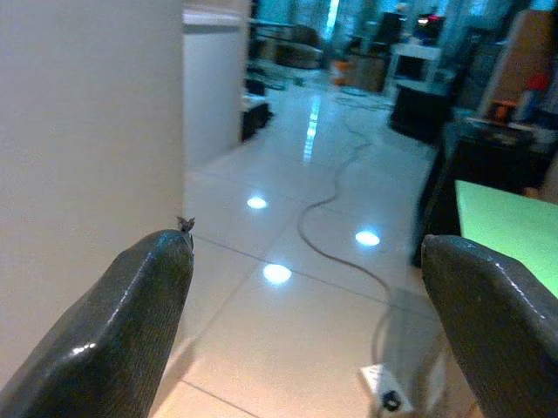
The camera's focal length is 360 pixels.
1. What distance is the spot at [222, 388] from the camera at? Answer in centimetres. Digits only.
87.2
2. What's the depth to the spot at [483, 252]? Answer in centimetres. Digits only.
7.9
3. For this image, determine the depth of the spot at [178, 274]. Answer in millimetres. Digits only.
89
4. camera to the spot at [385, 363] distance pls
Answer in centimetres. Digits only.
99.6
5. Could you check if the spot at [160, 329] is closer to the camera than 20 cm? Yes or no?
Yes.
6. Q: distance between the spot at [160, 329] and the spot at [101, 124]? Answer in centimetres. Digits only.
40.7
